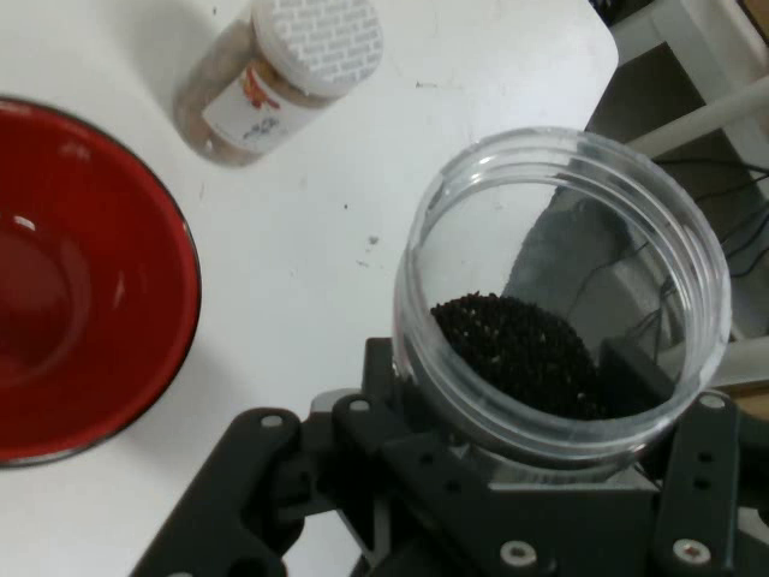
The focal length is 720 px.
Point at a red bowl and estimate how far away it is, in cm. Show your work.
Pixel: (71, 299)
Endpoints: (100, 130), (100, 441)
Apparent span = 441 - 130 = 311 px
True span ≈ 13.7 cm
Distance from the camera = focal length * true span / apparent span = 720 * 13.7 / 311 = 31.7 cm
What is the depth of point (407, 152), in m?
0.53
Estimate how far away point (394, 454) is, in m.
0.12
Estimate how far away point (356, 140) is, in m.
0.50
